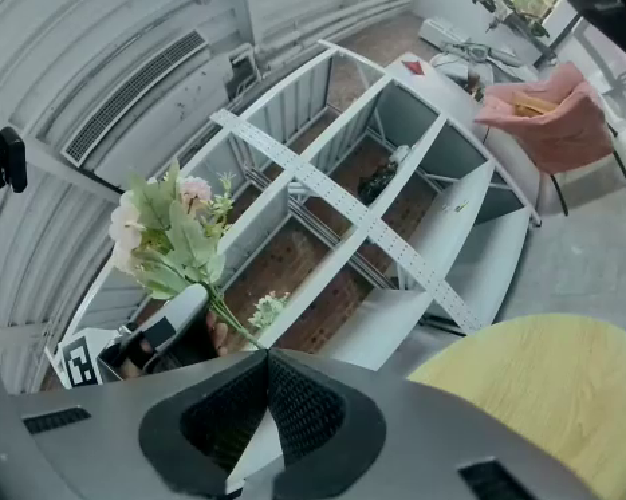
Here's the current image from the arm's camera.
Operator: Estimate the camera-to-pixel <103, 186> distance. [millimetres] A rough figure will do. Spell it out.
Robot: one thousand forty-four millimetres
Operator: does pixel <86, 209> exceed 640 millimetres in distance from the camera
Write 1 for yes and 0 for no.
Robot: 1
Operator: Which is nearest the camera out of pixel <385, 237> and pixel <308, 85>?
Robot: pixel <385, 237>
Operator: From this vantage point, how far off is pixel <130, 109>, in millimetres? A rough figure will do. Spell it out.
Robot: eight hundred forty-five millimetres
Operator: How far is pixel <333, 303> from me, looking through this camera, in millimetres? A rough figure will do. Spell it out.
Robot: one thousand four hundred sixty millimetres
